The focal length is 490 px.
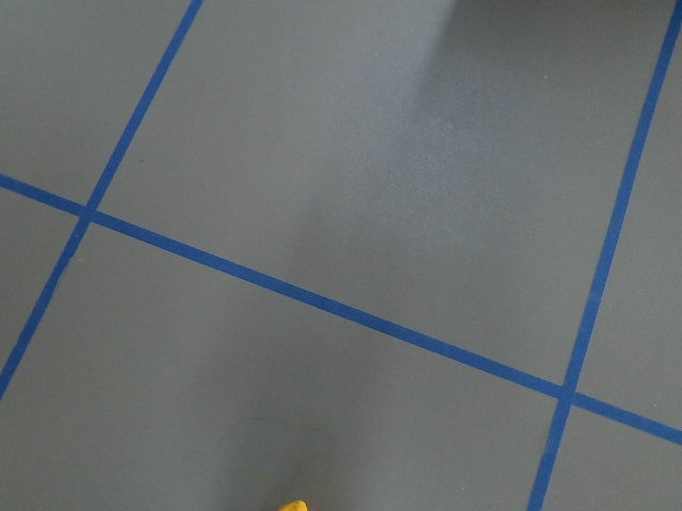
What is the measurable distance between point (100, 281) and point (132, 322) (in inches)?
1.66

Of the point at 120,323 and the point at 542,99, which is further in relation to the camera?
the point at 542,99

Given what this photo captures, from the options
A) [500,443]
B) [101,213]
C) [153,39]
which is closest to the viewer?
[500,443]

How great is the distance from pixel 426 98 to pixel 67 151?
11.92 inches

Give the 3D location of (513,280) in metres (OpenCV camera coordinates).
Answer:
(0.135, 0.021, 0.385)

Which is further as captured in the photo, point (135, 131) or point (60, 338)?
point (135, 131)

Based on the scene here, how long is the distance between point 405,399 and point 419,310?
0.07 meters

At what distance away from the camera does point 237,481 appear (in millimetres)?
359

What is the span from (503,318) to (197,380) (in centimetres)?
23.9

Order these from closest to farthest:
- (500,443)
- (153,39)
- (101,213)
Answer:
(500,443) < (101,213) < (153,39)

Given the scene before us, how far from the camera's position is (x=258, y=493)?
0.36m

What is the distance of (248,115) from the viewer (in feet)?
1.35

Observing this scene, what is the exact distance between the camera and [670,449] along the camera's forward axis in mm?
361

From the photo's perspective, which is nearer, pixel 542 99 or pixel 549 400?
pixel 549 400

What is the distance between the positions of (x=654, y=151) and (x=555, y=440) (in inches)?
9.74

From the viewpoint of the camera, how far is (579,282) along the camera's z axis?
385 mm

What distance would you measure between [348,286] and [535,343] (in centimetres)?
14.9

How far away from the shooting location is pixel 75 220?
39.7cm

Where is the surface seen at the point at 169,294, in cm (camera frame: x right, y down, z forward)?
(-13.4, 3.2, 38.5)

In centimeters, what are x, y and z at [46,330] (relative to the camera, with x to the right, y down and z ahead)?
(-22.9, 6.0, 38.1)

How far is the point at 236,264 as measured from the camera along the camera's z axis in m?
0.39

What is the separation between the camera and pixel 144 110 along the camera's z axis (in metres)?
0.41

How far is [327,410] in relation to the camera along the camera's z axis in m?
0.37
